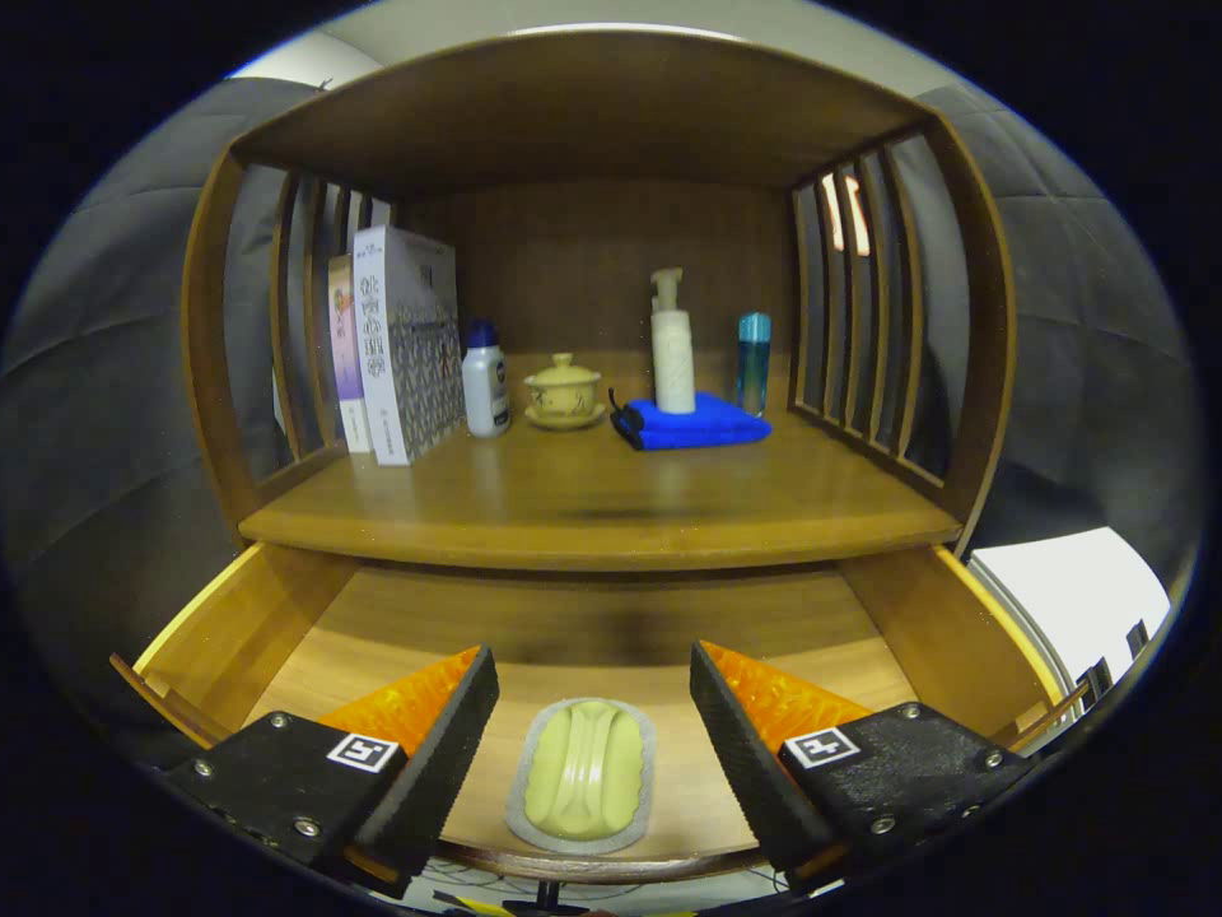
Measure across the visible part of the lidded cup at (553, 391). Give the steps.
Physical size ≈ 6.8 cm
Edges: (528, 391), (597, 391)
Size in the image = 597 − 528 = 69 px
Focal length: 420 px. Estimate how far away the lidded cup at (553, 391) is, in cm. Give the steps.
Depth = focal length × physical size / size in the image = 420 × 6.8 / 69 = 41.4 cm
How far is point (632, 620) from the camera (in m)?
0.296
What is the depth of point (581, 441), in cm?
38.9
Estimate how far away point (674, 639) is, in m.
0.276
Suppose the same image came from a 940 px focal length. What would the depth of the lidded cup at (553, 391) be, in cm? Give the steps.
Depth = focal length × physical size / size in the image = 940 × 6.8 / 69 = 92.6 cm
